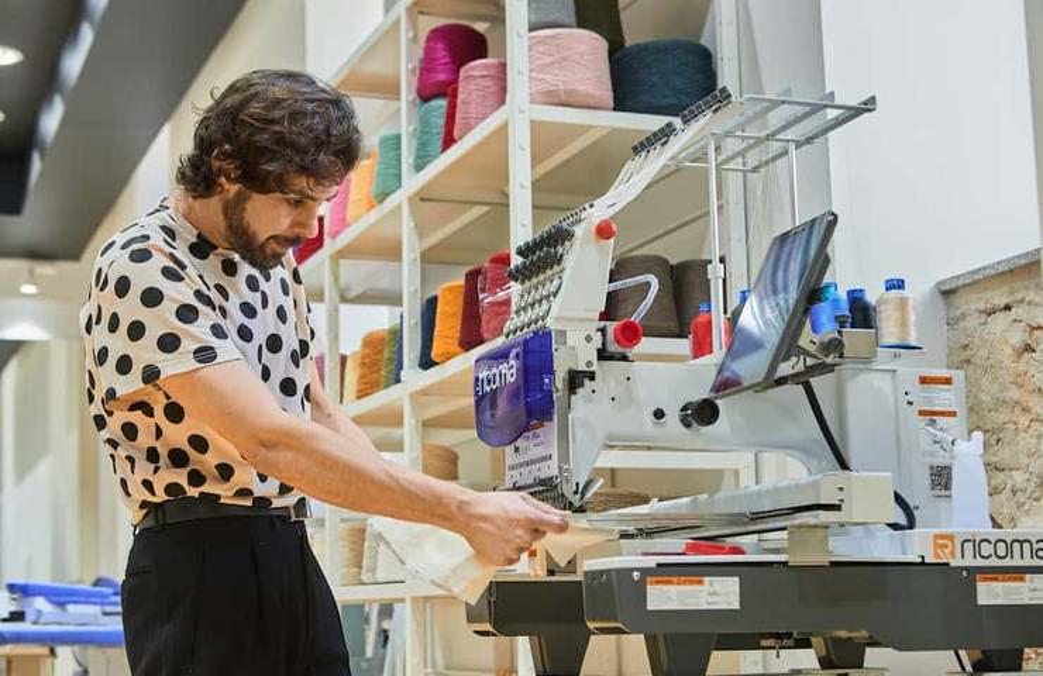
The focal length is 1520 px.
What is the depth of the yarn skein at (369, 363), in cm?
404.3
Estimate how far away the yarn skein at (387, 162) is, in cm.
389.8
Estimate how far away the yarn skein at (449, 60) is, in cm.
357.4
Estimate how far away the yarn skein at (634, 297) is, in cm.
288.1
